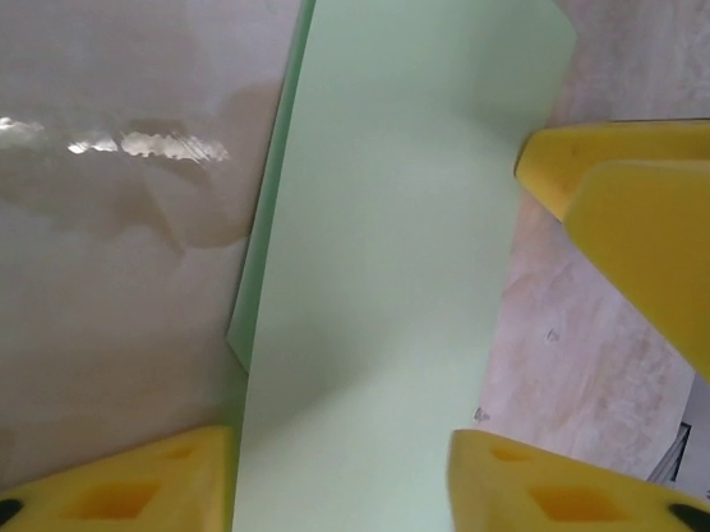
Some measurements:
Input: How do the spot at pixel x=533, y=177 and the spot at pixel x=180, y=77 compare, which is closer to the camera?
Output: The spot at pixel x=180, y=77.
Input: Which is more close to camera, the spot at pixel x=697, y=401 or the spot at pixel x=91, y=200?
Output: The spot at pixel x=91, y=200.
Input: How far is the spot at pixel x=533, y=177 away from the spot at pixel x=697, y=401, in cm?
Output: About 62.5 cm.
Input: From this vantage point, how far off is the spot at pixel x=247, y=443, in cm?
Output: About 9.7 cm.
